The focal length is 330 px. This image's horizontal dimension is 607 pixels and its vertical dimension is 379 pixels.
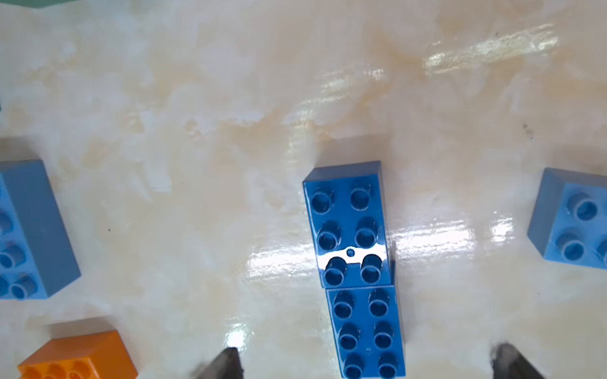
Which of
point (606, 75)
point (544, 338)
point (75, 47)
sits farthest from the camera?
point (75, 47)

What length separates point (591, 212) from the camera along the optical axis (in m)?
0.111

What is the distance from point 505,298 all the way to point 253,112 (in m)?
0.148

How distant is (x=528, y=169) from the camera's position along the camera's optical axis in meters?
0.132

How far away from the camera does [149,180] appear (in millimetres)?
186

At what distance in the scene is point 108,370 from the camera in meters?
0.213

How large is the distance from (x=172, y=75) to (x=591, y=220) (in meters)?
0.187

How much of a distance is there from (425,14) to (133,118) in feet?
0.469

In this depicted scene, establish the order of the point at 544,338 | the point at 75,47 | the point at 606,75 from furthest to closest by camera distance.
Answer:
the point at 75,47
the point at 544,338
the point at 606,75

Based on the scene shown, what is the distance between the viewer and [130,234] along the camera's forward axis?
19.9 centimetres

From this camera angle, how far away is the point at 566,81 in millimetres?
118

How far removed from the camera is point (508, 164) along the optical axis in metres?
0.134

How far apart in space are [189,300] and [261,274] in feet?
0.153

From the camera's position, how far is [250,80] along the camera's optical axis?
0.156m

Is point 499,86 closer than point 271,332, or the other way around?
point 499,86

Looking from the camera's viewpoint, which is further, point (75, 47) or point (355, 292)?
point (75, 47)

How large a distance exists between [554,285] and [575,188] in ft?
0.182

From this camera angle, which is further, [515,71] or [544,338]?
[544,338]

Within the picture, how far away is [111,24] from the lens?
167 millimetres

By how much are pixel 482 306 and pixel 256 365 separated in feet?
0.431

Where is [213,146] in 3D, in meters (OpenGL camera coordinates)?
(-0.041, 0.020, -0.170)

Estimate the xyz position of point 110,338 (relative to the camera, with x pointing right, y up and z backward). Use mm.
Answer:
(-108, -79, -219)

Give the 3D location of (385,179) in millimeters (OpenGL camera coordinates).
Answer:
(39, 4, -151)
